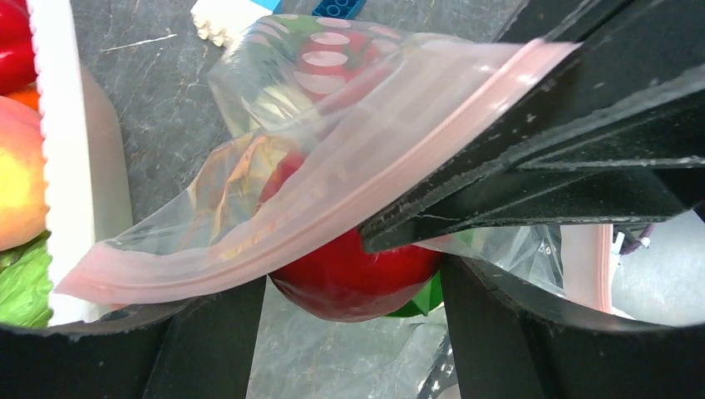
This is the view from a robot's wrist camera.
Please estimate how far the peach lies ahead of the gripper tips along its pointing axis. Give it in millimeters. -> About 33 mm, forward only.
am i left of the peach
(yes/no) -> no
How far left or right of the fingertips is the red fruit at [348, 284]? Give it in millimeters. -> My estimate is 1 mm to the left.
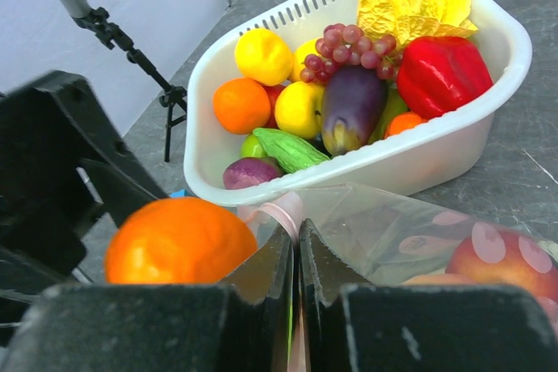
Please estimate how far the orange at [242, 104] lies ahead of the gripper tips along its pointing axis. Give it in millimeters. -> About 264 mm, forward only.
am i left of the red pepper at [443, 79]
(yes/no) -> yes
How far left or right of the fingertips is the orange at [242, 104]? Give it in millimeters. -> My estimate is 70 mm to the left.
